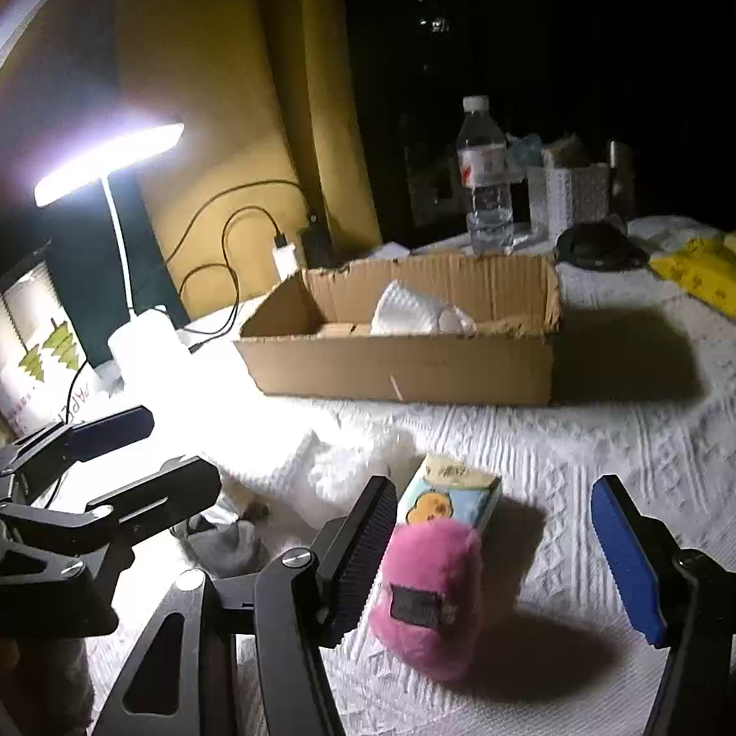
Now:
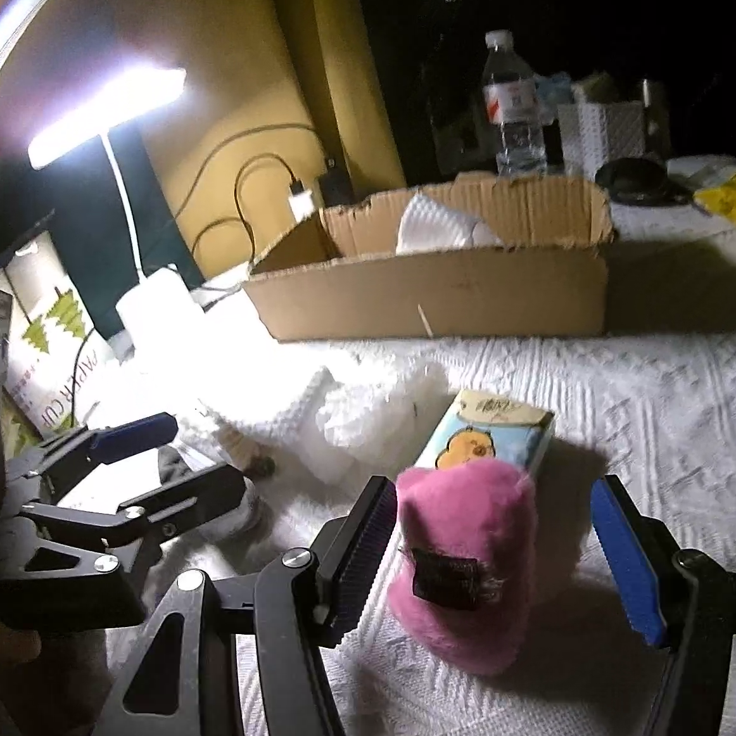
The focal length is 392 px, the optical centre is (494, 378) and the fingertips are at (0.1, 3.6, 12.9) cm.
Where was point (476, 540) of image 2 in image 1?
[437, 578]
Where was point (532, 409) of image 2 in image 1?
[483, 475]
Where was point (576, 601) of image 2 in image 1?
[517, 626]
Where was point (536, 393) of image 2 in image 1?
[489, 457]
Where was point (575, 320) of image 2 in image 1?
[525, 393]
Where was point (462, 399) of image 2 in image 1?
[427, 464]
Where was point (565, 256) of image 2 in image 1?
[517, 344]
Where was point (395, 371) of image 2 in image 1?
[372, 438]
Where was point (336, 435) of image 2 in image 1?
[325, 492]
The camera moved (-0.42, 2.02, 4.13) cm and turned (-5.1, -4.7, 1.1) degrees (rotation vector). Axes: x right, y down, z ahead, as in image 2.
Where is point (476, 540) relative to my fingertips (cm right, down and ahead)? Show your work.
In image 1: (437, 578)
Lens distortion: too large to triangulate
Estimated depth: about 10.0 cm
Right of the camera: about -0.5 cm
Down from the camera: about 4.4 cm
Offset = (right, down, depth) - fingertips = (-0.5, 4.4, 10.0) - (0.1, 3.6, 12.9) = (-0.6, 0.8, -2.9) cm
If I closed now, would that point be between the fingertips? maybe
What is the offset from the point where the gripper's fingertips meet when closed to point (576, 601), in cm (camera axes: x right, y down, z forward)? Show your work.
In image 1: (517, 626)
Lens distortion: too large to triangulate
Estimated depth: about 12.6 cm
Right of the camera: about 3.1 cm
Down from the camera: about 8.3 cm
Offset = (right, down, depth) - fingertips = (3.1, 8.3, 12.6) - (0.1, 3.6, 12.9) = (3.0, 4.7, -0.3) cm
If I closed now, would that point be between the fingertips? no
